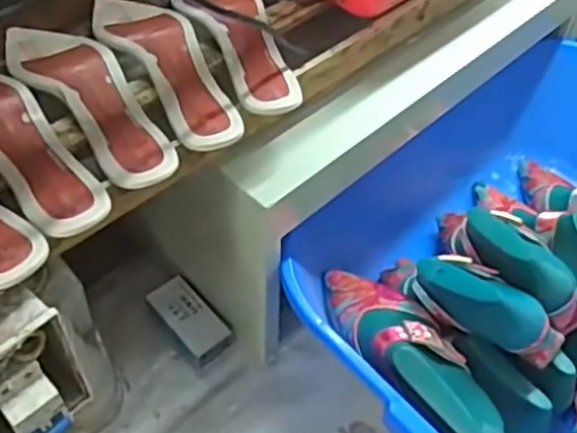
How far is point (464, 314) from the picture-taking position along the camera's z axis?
0.681 metres

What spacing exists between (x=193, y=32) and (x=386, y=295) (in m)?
0.331

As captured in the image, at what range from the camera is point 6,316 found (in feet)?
1.653

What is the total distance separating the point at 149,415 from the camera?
766 millimetres

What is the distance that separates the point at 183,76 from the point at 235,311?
302 millimetres

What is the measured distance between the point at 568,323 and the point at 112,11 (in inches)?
21.41

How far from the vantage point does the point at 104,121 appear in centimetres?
56.5

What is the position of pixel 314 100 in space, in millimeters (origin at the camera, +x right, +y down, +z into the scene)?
(26, -111, 664)

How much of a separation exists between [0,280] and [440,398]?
1.217 ft

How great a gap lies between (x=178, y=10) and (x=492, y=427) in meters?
0.476

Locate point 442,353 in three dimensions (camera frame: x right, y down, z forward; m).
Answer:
(0.148, 0.129, 0.665)

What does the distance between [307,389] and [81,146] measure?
15.25 inches

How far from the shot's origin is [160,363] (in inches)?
31.55

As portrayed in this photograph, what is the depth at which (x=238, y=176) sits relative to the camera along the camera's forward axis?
63.0 centimetres

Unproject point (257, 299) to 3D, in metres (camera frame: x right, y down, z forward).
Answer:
(-0.031, 0.084, 0.727)

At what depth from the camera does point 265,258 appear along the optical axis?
671 mm

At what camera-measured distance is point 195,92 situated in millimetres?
594

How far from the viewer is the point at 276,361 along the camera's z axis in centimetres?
80.9
